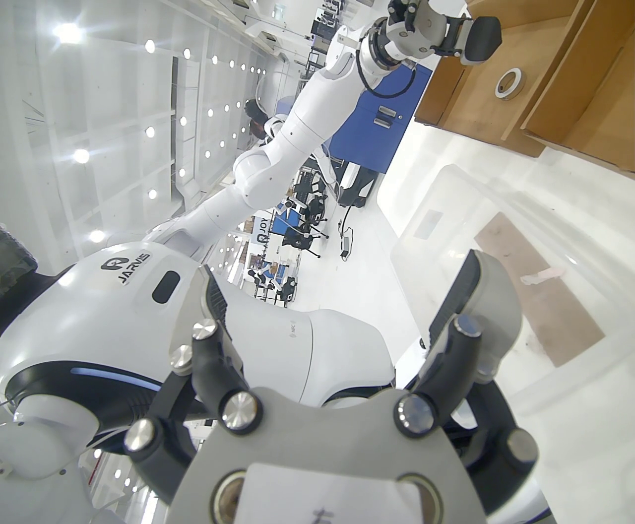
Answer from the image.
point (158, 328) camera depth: 31.4 cm
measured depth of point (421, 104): 54.7 cm
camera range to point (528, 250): 31.1 cm
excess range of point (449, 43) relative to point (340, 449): 24.8 cm
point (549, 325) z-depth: 26.7 cm
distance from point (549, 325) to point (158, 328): 49.6 cm
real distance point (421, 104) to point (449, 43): 26.1 cm
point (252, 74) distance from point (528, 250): 775.1 cm
